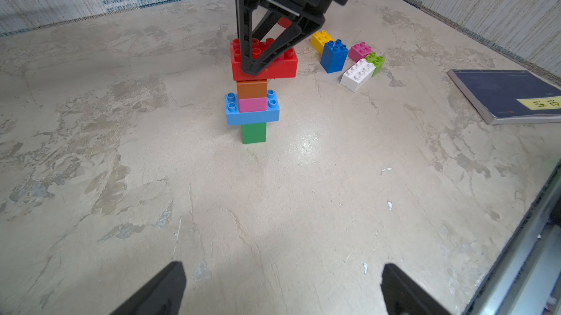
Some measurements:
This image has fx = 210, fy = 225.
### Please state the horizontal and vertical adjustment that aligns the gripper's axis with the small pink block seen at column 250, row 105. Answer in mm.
39 to the left and 32 up

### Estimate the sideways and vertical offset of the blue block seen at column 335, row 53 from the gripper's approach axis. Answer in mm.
84 to the right and 75 up

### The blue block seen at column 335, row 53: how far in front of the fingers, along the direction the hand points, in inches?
13

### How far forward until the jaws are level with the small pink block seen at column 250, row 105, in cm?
17

